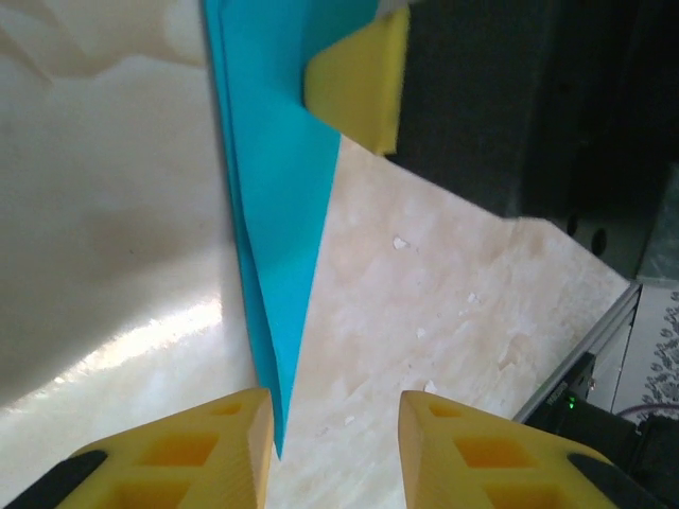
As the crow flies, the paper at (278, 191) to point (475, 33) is 67mm.
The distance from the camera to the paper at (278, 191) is 127mm.
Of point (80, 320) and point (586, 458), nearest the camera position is point (586, 458).
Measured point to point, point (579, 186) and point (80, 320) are 127mm apart.
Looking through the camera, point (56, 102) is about 86mm away.
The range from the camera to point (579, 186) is 105mm.
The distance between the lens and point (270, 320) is 137mm.
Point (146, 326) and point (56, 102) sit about 57mm from each other.
